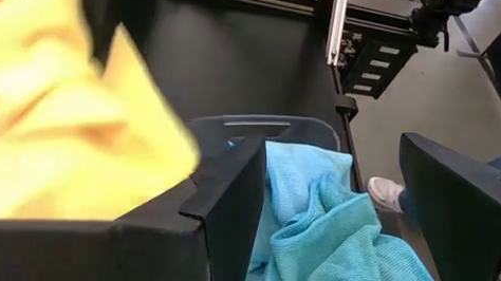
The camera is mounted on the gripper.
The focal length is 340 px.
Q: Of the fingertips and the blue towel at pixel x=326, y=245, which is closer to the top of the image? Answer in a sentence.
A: The fingertips are closer to the top edge than the blue towel at pixel x=326, y=245.
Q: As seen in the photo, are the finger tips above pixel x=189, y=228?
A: Yes.
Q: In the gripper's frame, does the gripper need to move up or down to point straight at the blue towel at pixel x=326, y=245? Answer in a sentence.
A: In the tool frame, the vertical direction toward the blue towel at pixel x=326, y=245 is down.
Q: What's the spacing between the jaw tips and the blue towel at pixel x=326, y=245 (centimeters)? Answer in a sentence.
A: Distance from the claw tips to the blue towel at pixel x=326, y=245 is estimated at 19.3 cm.
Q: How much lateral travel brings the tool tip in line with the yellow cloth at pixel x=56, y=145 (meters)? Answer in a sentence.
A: Centering the tool tip on the yellow cloth at pixel x=56, y=145 calls for a sideways translation of 0.113 m left.
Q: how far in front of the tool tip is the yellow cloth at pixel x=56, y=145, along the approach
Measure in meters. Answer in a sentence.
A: In the gripper's forward direction, the gap from the tips to the yellow cloth at pixel x=56, y=145 measures 0.029 m.
